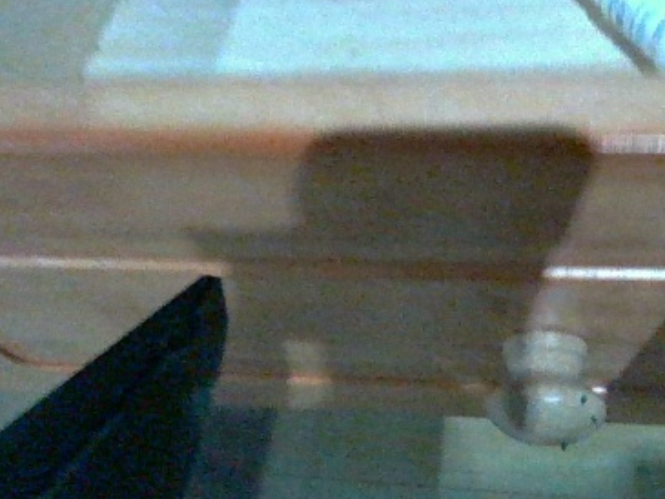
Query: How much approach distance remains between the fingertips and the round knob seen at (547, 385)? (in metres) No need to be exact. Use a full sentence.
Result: Projected onto the approach axis, the distance from the fingertips to the round knob seen at (547, 385) comes to 0.03 m.
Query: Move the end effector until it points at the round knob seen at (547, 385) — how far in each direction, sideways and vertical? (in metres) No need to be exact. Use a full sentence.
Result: Centering the claw on the round knob seen at (547, 385) means moving it 0.01 m right and 0.05 m down.
